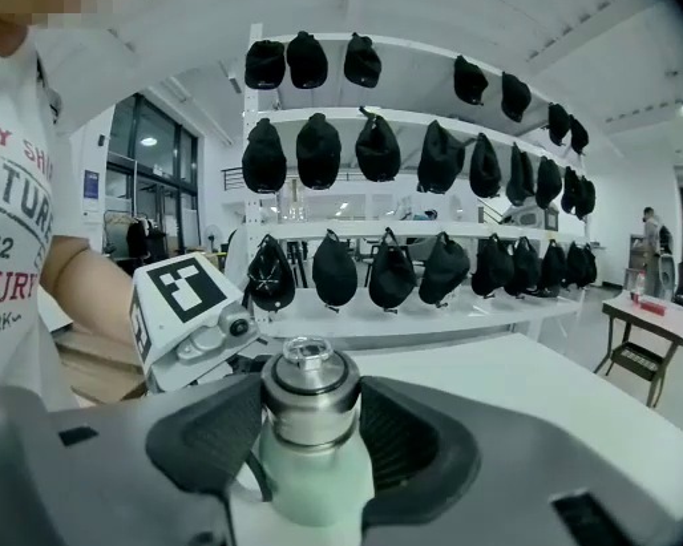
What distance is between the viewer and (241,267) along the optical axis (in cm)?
106.3

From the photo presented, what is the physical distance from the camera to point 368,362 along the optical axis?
336 mm

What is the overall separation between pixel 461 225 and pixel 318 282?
58.6 centimetres

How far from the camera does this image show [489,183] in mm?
669

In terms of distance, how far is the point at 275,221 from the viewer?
0.67m

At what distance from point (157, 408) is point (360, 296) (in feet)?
3.17

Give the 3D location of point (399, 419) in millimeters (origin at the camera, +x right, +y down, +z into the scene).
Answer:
(27, 62, 75)

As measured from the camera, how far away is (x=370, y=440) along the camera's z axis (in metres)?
0.09

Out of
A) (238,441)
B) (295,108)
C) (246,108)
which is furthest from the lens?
(295,108)

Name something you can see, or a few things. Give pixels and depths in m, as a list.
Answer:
- lid [310, 388]: 0.095 m

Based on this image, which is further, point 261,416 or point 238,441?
point 261,416

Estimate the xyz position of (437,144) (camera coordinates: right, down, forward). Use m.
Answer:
(0.342, -0.440, 0.606)

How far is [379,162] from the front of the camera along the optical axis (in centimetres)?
60.1

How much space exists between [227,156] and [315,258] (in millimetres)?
6912

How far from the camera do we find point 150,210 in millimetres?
3108

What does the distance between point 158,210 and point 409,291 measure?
5.21m

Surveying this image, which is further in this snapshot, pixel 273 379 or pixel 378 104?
pixel 378 104

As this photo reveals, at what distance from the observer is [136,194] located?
259.4 cm
